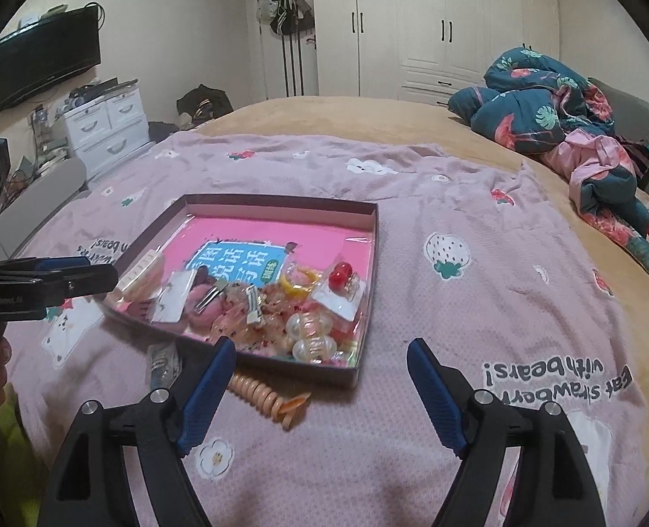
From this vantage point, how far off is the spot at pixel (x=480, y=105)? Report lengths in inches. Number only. 34.5
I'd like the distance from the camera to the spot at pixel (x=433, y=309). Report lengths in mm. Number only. 243
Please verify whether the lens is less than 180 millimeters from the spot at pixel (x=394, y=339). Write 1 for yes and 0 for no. 0
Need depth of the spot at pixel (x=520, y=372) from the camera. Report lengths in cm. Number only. 18.7
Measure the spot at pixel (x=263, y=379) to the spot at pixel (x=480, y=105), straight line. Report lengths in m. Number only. 1.270
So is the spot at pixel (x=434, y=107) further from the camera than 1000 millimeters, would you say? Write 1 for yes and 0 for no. 1
